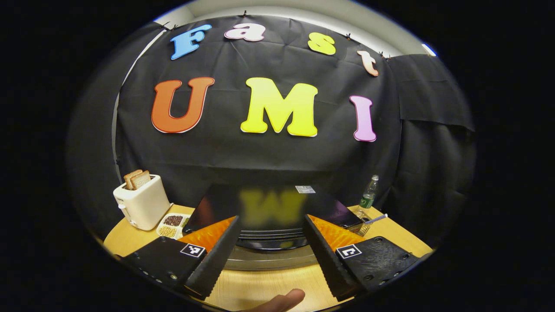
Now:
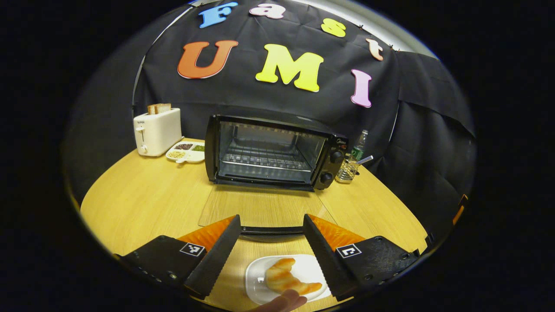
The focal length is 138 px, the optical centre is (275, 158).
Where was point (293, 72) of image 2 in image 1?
[285, 114]
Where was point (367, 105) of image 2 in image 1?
[372, 138]
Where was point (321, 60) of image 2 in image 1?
[315, 91]
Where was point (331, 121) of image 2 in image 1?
[335, 168]
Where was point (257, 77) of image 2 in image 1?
[243, 128]
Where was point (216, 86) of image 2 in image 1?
[197, 142]
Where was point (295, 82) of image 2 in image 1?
[289, 129]
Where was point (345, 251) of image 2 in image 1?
on the gripper
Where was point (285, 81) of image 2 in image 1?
[277, 129]
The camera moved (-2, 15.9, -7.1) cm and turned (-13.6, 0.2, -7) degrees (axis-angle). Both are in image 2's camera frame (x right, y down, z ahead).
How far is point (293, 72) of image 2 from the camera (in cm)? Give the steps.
Same point in image 1: (285, 114)
Lens distortion: too large to triangulate
Estimated depth ~ 54.8 cm
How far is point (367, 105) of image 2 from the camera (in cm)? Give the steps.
Same point in image 1: (372, 138)
Lens distortion: too large to triangulate
Estimated depth ~ 63.0 cm
